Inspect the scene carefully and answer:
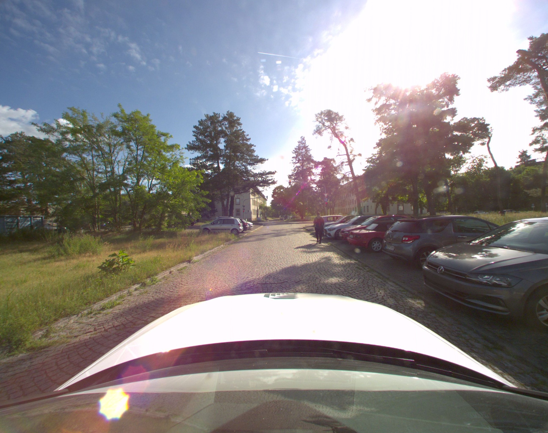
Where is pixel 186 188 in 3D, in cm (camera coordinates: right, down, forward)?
(-712, -208, 1602)

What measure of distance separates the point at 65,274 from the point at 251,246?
6652 mm

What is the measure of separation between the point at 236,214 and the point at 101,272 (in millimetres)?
62194

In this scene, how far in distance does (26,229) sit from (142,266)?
13.9 meters

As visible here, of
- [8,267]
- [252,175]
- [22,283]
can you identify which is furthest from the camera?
[252,175]

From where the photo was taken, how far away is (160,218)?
1690 centimetres

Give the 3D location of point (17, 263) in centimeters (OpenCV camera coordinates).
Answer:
(-948, 173, 747)

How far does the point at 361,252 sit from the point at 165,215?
50.9 feet

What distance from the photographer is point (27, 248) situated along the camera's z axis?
10584mm

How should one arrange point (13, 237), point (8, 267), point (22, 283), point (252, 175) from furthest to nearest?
point (252, 175), point (13, 237), point (8, 267), point (22, 283)

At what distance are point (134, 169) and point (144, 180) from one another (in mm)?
2292

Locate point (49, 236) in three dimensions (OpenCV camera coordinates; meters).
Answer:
(-12.98, 1.21, 11.67)

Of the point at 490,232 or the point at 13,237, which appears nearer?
the point at 490,232

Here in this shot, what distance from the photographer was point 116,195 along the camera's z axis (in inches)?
601

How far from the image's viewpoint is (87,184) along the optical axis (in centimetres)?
1682

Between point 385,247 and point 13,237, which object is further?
point 13,237

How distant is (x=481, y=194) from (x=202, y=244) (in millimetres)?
102095

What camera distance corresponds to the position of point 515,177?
75547 millimetres

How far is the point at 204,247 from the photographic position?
9552 mm

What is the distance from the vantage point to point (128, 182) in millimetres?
15151

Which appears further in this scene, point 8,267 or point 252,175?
point 252,175

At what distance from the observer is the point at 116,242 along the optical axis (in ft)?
39.5

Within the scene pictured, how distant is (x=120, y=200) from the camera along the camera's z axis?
1785 centimetres
